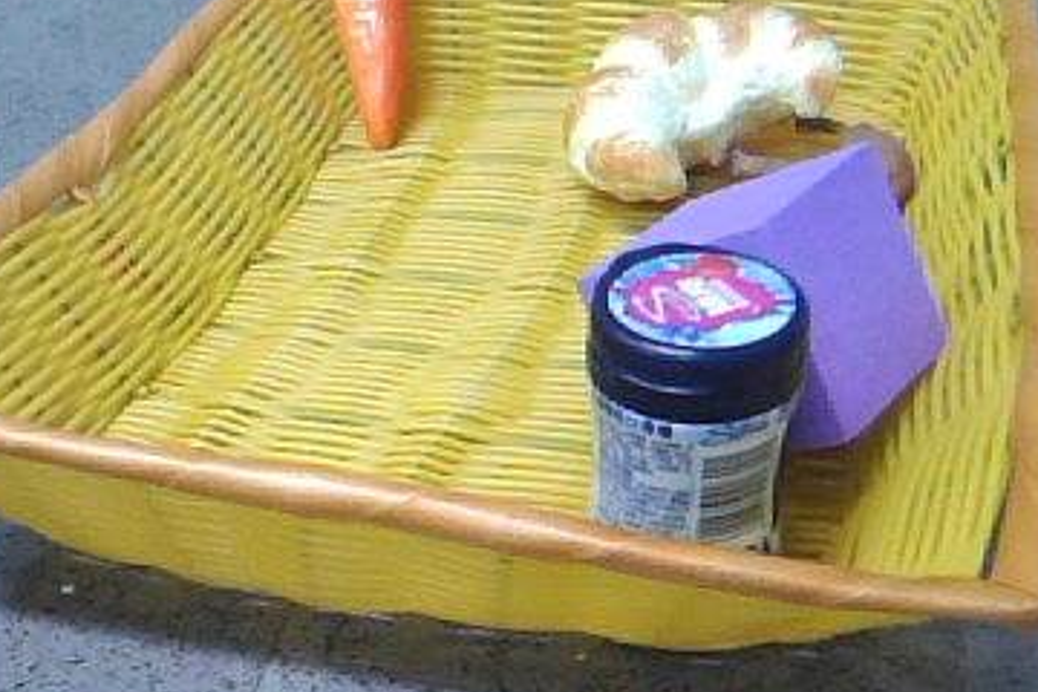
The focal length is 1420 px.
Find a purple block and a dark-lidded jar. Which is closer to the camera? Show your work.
Purple block: at (820, 220), depth ≈ 35.4 cm
Dark-lidded jar: at (699, 341), depth ≈ 30.3 cm
Compare the depths: 30.3 < 35.4
Answer: dark-lidded jar
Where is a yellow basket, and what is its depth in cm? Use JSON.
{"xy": [249, 350], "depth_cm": 45.9}
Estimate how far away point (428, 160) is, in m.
0.559
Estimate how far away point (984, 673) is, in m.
0.340
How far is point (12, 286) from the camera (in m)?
0.413
